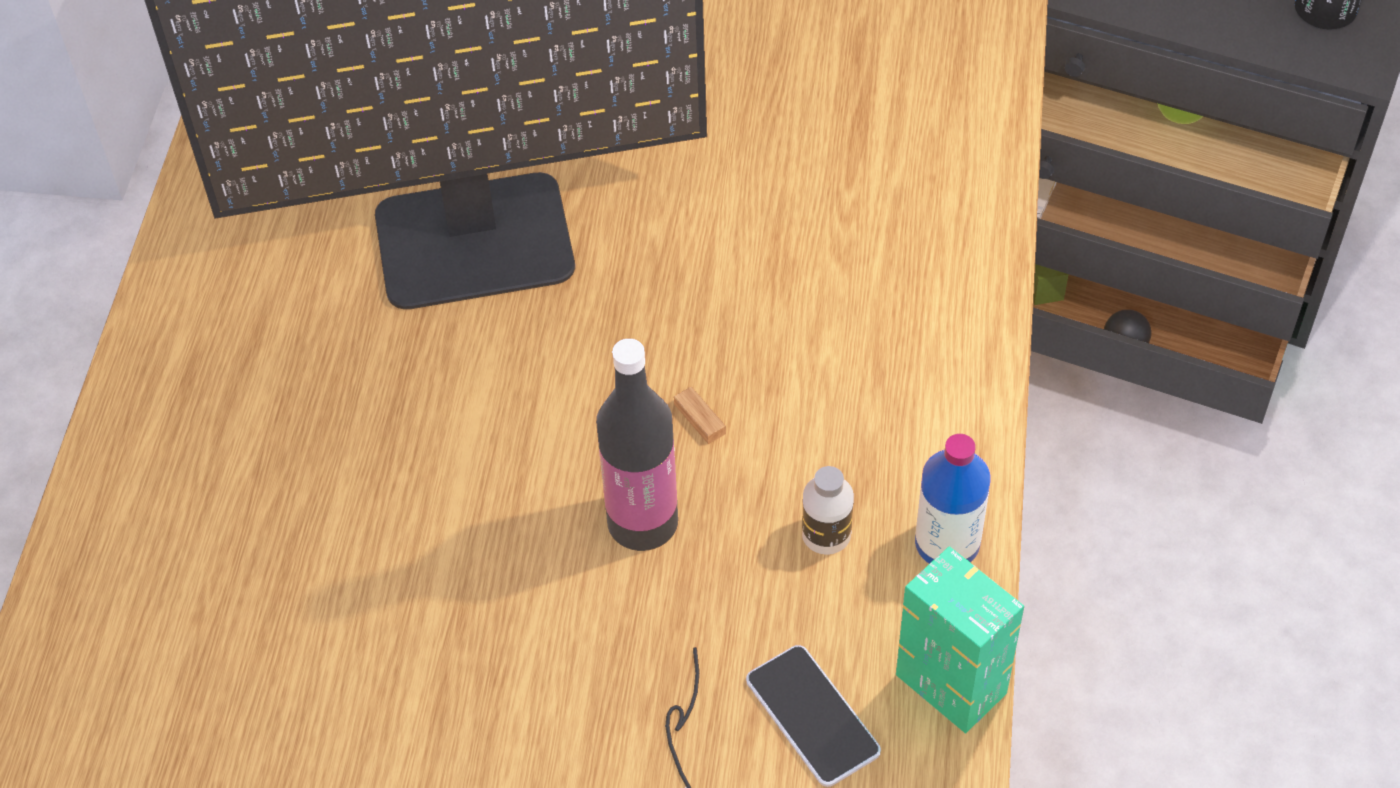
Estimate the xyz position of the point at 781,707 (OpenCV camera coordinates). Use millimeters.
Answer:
(81, 313, 2136)

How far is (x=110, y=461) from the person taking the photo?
2338 millimetres

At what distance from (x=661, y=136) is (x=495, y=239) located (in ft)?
0.778

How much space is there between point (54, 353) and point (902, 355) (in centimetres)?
146.8

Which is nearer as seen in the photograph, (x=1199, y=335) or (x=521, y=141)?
(x=521, y=141)

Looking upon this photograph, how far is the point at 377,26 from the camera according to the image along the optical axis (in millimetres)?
2200

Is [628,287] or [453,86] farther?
[628,287]

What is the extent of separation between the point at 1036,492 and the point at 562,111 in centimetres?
104.2

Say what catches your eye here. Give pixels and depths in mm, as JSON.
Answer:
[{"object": "block", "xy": [699, 415], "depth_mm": 2335}]

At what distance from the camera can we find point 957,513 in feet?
7.038

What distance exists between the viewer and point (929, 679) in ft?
6.914

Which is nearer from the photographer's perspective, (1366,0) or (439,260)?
(439,260)

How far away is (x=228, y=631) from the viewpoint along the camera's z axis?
221.1cm

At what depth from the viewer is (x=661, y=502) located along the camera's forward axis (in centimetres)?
219.4

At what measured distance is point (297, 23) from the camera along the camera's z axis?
85.64 inches

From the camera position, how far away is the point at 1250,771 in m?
2.791

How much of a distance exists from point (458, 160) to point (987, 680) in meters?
0.830

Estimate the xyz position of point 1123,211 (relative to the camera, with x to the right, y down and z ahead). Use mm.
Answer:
(605, -261, 3057)
